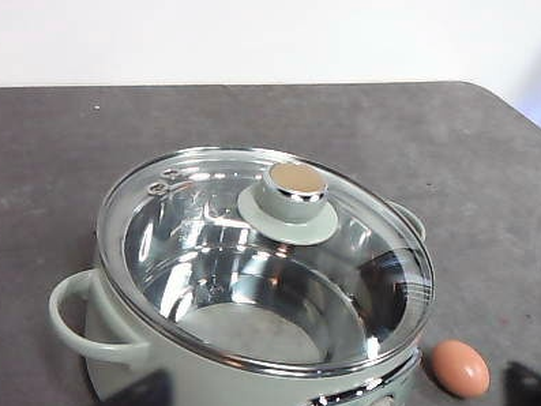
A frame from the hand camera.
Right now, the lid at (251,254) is 0.396 m from the gripper tips.
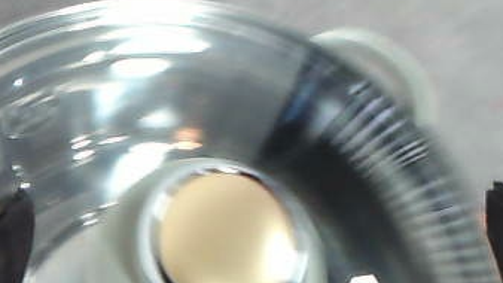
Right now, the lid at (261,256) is 0.059 m from the gripper tips.
